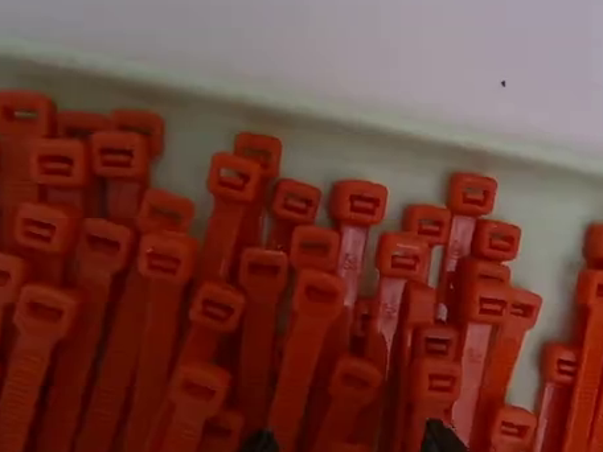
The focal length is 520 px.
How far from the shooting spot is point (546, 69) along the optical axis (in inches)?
4.61

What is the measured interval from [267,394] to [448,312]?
0.04m

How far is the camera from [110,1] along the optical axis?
4.30 inches

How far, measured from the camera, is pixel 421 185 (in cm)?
10.9

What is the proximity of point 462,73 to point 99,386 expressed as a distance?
0.10 m

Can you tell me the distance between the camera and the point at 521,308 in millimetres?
110

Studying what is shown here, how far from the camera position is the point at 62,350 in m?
0.10

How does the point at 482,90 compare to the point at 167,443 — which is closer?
the point at 167,443

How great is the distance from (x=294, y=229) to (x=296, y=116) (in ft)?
0.07

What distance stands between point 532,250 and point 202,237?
0.07 m

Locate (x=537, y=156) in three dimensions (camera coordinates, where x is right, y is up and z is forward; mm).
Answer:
(50, 15, 106)

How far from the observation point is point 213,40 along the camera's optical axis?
11.0 centimetres

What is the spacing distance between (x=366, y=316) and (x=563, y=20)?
0.08 metres

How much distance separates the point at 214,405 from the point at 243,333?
0.047 ft

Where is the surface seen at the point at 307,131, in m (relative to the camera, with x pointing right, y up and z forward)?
(0.001, 0.019, 0.107)

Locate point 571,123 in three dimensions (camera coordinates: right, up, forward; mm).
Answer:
(63, 24, 117)

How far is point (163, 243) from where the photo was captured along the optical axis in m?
0.09

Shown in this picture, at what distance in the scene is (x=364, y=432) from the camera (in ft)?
0.34

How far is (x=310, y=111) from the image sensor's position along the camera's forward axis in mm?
102
